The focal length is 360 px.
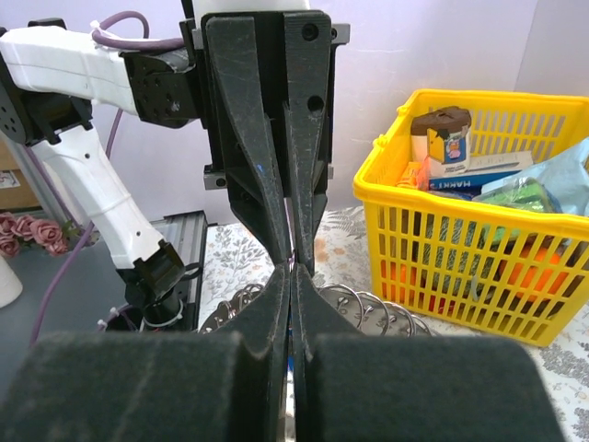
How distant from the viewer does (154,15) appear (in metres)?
0.63

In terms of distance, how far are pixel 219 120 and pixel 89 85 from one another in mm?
235

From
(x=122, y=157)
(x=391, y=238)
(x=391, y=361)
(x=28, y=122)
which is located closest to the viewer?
(x=391, y=361)

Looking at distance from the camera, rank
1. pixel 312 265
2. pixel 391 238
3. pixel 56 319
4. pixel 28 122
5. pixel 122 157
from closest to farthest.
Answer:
pixel 312 265, pixel 28 122, pixel 391 238, pixel 56 319, pixel 122 157

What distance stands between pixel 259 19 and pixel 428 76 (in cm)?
70.4

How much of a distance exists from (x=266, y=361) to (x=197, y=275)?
675 millimetres

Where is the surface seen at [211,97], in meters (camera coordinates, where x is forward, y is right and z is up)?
(0.187, -0.043, 0.066)

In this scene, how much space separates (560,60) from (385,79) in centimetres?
32.8

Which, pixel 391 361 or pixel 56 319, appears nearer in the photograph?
pixel 391 361

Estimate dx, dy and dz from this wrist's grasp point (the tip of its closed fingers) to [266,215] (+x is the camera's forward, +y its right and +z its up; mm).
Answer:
(28, -12, 24)

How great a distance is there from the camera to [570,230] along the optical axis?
37.1 centimetres

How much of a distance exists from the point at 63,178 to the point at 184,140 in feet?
1.11

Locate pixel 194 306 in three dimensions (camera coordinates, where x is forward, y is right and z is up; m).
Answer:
(0.633, -0.176, -0.142)

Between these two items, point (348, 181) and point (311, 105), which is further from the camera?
point (348, 181)

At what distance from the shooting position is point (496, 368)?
32 mm

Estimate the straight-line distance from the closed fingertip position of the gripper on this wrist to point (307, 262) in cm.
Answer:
1.4

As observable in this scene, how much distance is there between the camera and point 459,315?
1.779ft

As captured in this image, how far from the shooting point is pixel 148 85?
0.29 metres

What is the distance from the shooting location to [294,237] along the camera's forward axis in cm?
16.4

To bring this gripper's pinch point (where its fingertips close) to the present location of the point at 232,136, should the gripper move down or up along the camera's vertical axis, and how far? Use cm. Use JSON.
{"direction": "up", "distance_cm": 6.5}

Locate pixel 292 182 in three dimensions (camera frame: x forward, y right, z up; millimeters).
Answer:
(164, -1, 19)

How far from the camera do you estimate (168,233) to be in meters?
0.82

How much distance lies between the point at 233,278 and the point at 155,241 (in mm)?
193

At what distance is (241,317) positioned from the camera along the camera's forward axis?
90 millimetres

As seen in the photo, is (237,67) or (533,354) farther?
(533,354)

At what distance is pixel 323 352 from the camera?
0.108 feet

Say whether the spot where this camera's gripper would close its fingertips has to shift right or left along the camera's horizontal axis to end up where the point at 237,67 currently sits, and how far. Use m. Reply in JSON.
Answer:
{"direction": "left", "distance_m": 0.025}
